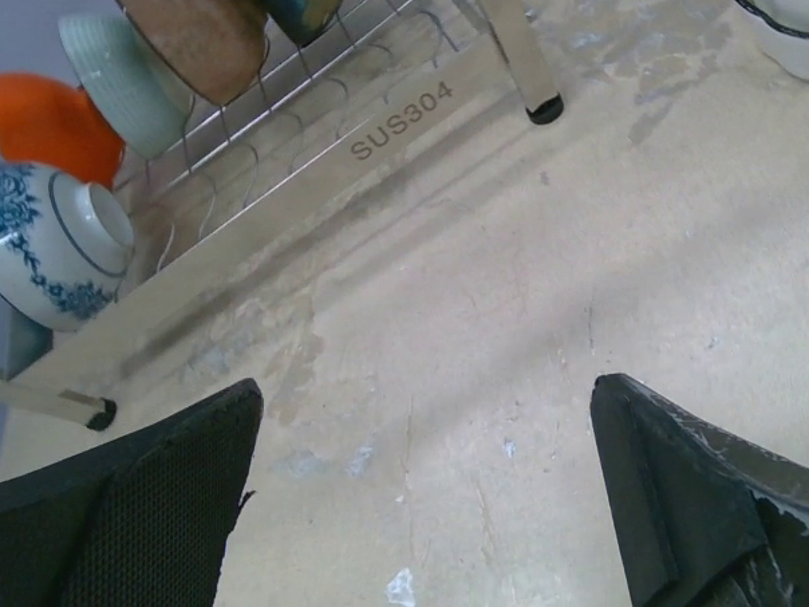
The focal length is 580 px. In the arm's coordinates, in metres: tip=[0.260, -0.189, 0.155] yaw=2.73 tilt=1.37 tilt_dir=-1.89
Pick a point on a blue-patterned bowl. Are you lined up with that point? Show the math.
Blue-patterned bowl: pixel (44, 228)
Spot straight below the gripper: (575, 487)
Error right in the picture ≈ -0.272 m
Error up in the picture ≈ 0.146 m
Picture right, in the arm's axes = (cos(yaw), sin(yaw)) = (cos(2.73), sin(2.73)) = (-0.916, 0.400)
Picture up, in the arm's axes = (-sin(yaw), cos(yaw)) = (-0.400, -0.916)
Move = error right · picture right + error up · picture up = -0.272 · (-0.916, 0.400) + 0.146 · (-0.400, -0.916) = (0.191, -0.243) m
Goal = tip + move = (0.260, -0.189) + (0.191, -0.243) = (0.451, -0.432) m
Length of the move = √(0.191² + (-0.243)²) = 0.309 m
Lined up (within 0.02 m)? 0.309 ≥ 0.02, so no
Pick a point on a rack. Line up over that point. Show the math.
Rack: pixel (430, 34)
Spot straight below the gripper: (575, 487)
Error right in the picture ≈ -0.078 m
Error up in the picture ≈ 0.343 m
Picture right, in the arm's axes = (cos(yaw), sin(yaw)) = (cos(2.73), sin(2.73)) = (-0.916, 0.400)
Picture up, in the arm's axes = (-sin(yaw), cos(yaw)) = (-0.400, -0.916)
Move = error right · picture right + error up · picture up = -0.078 · (-0.916, 0.400) + 0.343 · (-0.400, -0.916) = (-0.066, -0.345) m
Goal = tip + move = (0.260, -0.189) + (-0.066, -0.345) = (0.194, -0.534) m
Length of the move = √((-0.066)² + (-0.345)²) = 0.351 m
Lined up before the move (within 0.02 m)? 0.351 ≥ 0.02, so no
